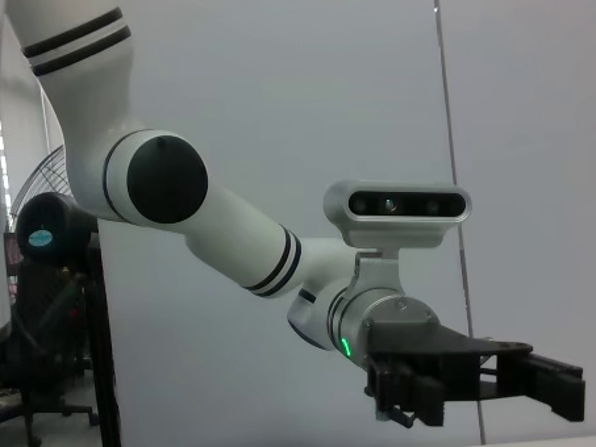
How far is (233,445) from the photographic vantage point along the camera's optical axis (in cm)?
90.5

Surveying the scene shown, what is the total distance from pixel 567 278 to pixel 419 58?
28.2 cm

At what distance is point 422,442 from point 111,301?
38.3 centimetres

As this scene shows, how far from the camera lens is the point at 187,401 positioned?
904 millimetres

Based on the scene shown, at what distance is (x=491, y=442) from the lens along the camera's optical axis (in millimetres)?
889

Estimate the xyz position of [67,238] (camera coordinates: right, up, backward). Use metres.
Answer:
(-0.464, -0.031, -1.595)

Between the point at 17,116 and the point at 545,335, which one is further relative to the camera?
the point at 17,116

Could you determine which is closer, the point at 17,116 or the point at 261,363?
the point at 261,363

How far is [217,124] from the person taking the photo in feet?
2.851

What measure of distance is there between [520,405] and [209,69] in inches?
19.64

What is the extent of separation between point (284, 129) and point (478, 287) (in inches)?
10.63

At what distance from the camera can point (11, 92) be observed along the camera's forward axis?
11.697 feet

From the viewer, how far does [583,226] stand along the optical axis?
857mm

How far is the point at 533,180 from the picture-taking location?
854 millimetres

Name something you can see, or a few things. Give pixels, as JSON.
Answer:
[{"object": "office chair", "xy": [38, 342]}]

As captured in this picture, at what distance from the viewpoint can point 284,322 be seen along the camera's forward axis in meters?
0.886

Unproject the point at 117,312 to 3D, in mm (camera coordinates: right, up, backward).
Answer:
(-205, -101, -901)
